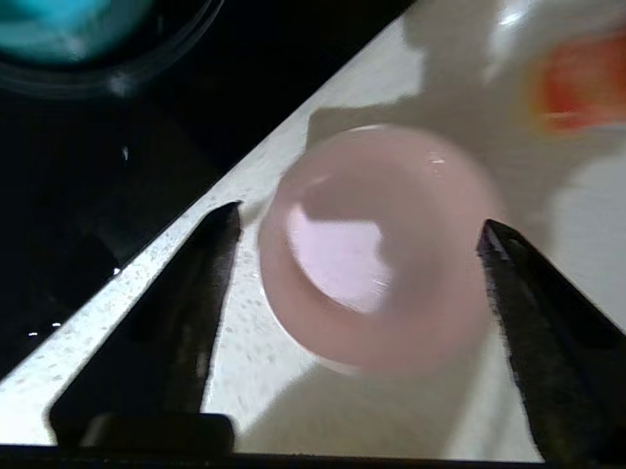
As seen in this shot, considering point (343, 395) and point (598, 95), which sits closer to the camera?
point (598, 95)

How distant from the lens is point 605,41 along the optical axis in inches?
7.76

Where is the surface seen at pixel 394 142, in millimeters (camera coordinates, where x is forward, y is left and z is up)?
(241, -46, 52)

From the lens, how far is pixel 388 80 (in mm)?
251

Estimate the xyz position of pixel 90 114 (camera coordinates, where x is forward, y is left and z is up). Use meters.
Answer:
(0.240, 0.125, 0.068)

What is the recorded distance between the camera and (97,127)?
0.241 metres

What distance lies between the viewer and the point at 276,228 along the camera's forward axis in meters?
0.256

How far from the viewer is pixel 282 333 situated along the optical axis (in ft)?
0.865

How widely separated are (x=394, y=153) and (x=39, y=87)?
202 millimetres

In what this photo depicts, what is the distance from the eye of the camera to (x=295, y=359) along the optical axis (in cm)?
26.7

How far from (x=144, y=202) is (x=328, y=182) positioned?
108 millimetres

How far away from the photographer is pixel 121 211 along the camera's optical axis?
0.815 ft

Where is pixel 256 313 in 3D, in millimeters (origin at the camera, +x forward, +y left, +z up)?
(261, 35, -49)

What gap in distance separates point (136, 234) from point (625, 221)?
12.36 inches

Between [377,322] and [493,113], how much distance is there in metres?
0.147

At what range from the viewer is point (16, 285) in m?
0.250

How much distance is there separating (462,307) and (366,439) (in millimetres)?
109

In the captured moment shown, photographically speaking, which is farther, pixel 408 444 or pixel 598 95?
pixel 408 444

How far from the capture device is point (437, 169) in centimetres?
24.2

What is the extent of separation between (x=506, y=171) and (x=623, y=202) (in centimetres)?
8.7

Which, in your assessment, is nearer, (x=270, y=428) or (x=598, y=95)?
(x=598, y=95)
